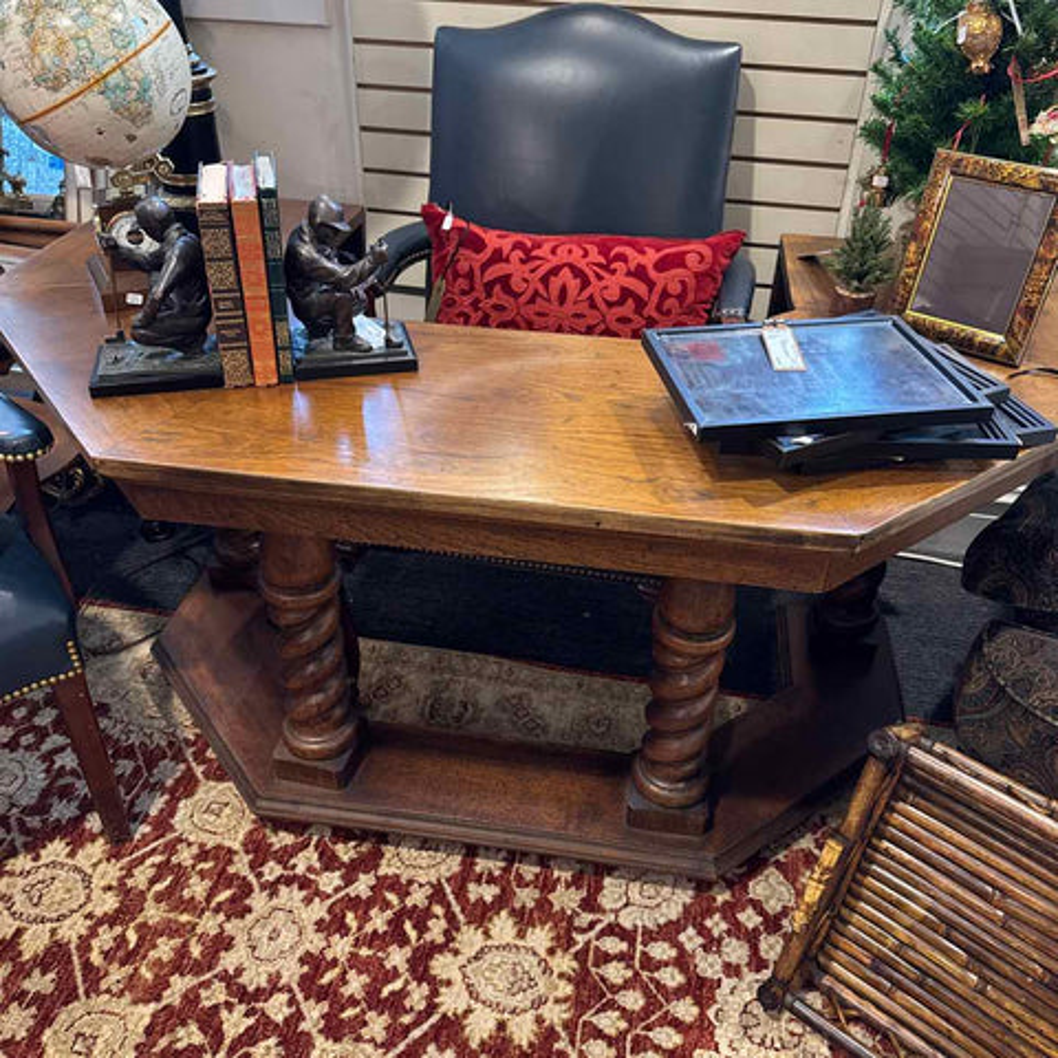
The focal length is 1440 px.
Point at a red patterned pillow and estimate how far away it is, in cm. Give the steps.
Position in the image: (574, 278)
Edge pixels: (435, 274), (719, 283)
Size in pixels = √((719 − 435)² + (283 − 274)²) = 284 px
Actual size ≈ 48.1 cm
Depth = focal length × actual size / size in pixels = 1440 × 48.1 / 284 = 243.9 cm
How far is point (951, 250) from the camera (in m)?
2.116
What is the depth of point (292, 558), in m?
1.982
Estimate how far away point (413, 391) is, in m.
2.015
